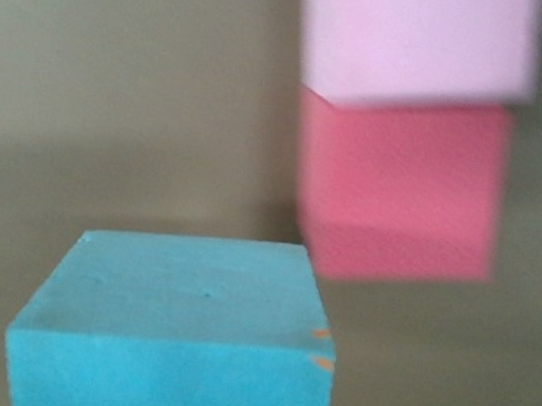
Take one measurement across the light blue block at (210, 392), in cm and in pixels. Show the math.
True span ≈ 6.0 cm
Endpoints: (12, 392), (329, 392)
Apparent span = 329 − 12 = 317 px
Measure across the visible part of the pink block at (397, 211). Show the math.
True span ≈ 5.9 cm
Endpoints: (391, 278), (407, 108)
Apparent span = √((407 − 391)² + (278 − 108)²) = 171 px
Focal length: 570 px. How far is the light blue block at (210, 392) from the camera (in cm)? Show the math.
Distance = focal length × true span / apparent span = 570 × 6.0 / 317 = 10.8 cm
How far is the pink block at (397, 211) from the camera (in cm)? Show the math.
Distance = focal length × true span / apparent span = 570 × 5.9 / 171 = 19.7 cm
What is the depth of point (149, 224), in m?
0.26
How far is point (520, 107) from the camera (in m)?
0.24
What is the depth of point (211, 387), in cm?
10.5
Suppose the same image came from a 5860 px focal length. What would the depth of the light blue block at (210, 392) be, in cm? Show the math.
Distance = focal length × true span / apparent span = 5860 × 6.0 / 317 = 110.9 cm
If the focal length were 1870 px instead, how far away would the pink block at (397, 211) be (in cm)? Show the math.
Distance = focal length × true span / apparent span = 1870 × 5.9 / 171 = 64.5 cm
